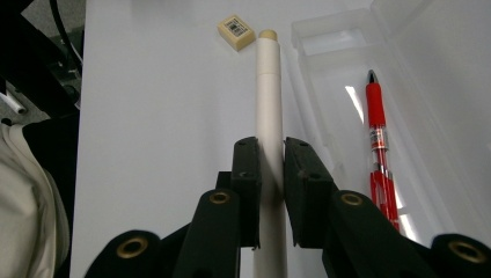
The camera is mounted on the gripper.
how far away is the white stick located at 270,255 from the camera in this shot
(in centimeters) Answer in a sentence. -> Relative to the camera, the white stick located at 270,255 sits at a depth of 8 centimeters.
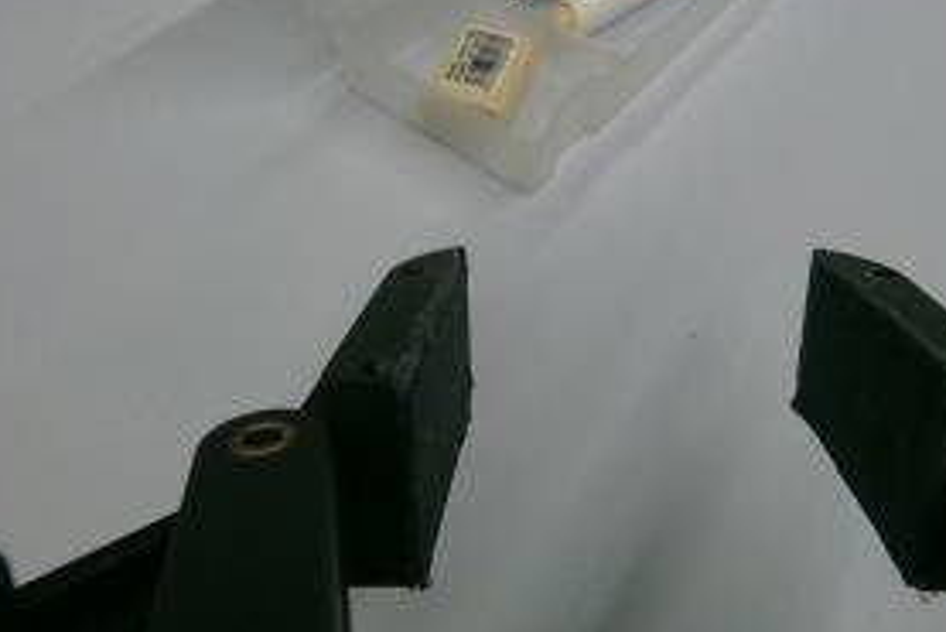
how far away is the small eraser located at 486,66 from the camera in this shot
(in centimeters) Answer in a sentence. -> Relative to the camera, the small eraser located at 486,66 sits at a depth of 20 centimeters.
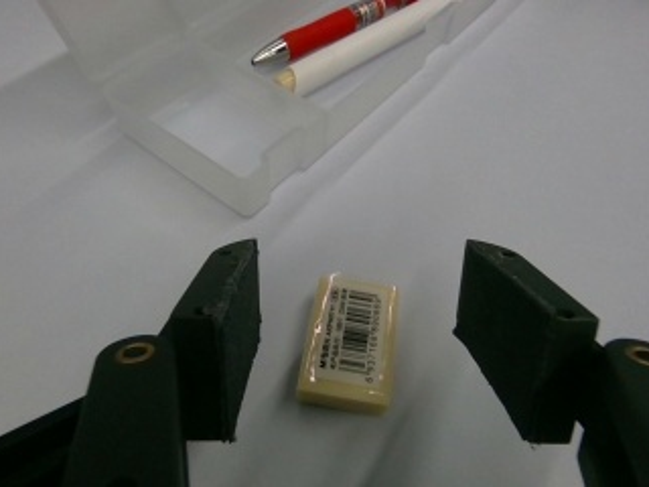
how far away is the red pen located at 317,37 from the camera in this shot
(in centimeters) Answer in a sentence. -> Relative to the camera, the red pen located at 317,37 sits at a depth of 19 centimeters.
